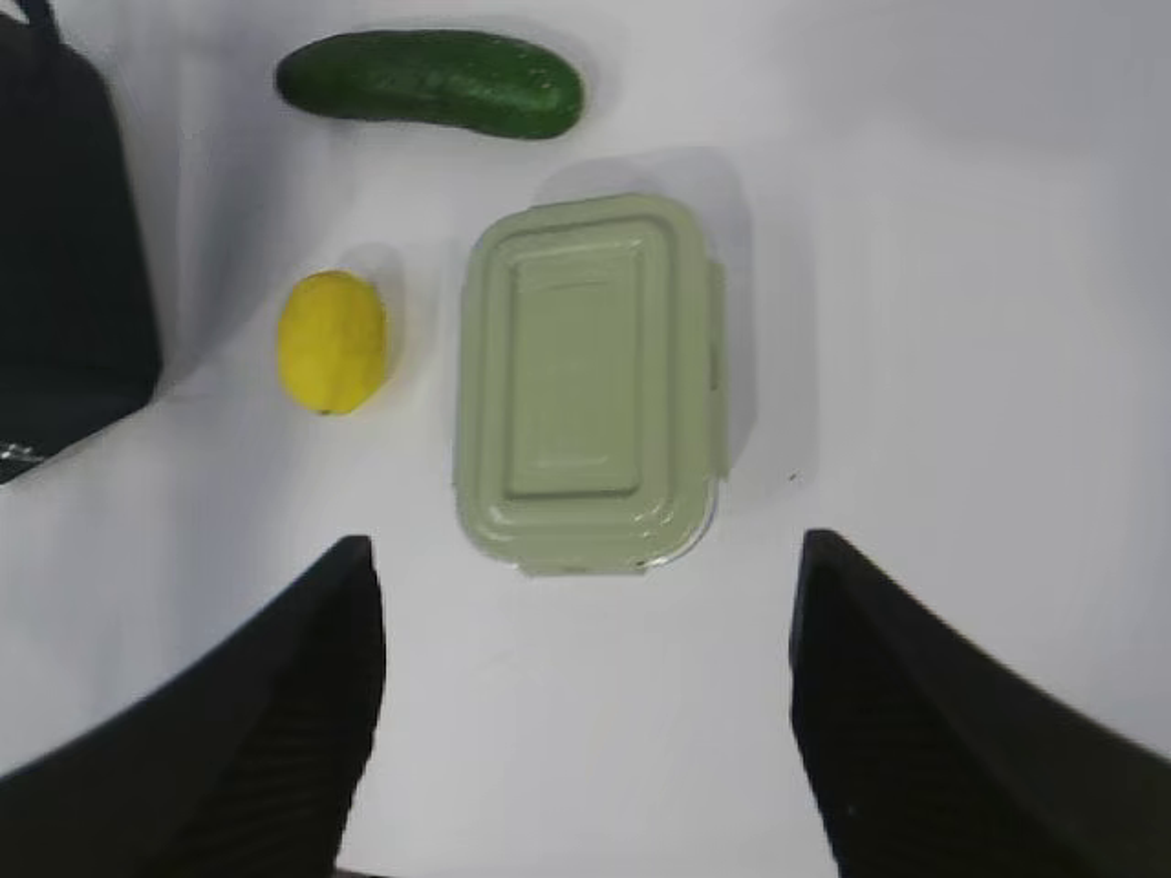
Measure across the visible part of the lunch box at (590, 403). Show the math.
True size ≈ 14.6 cm
Endpoints: (590, 198), (590, 575)
Apparent size = 575 − 198 = 377 px
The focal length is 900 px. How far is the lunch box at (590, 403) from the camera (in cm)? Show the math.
Depth = focal length × true size ÷ apparent size = 900 × 14.6 ÷ 377 = 34.9 cm
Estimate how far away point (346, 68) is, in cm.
43.1
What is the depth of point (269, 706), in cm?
8.1
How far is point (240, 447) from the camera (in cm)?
44.8
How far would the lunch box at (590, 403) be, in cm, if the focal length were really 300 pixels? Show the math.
Depth = focal length × true size ÷ apparent size = 300 × 14.6 ÷ 377 = 11.6 cm
